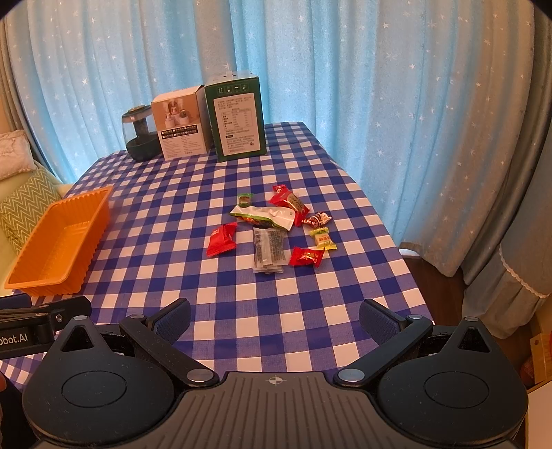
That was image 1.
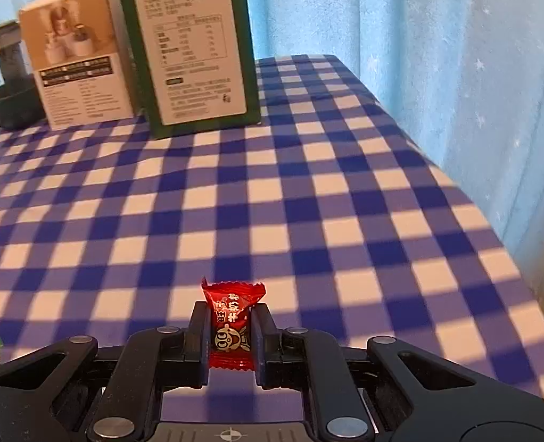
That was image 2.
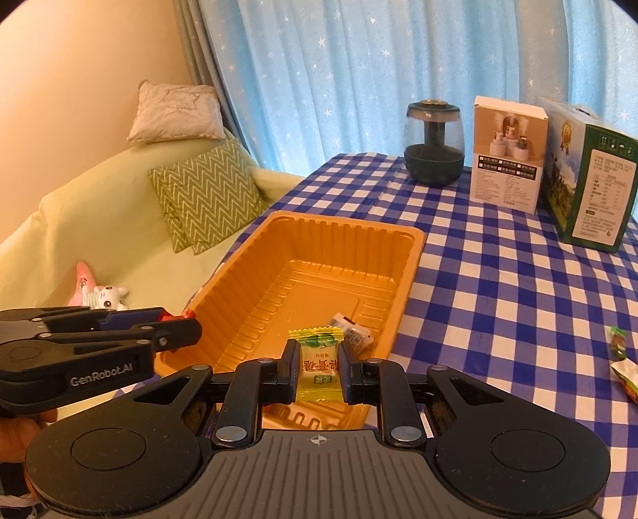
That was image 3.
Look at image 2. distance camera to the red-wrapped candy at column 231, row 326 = 13 cm
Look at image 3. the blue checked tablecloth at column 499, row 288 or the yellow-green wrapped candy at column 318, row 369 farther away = The blue checked tablecloth
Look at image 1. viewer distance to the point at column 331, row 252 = 39 cm
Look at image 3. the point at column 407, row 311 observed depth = 34 cm
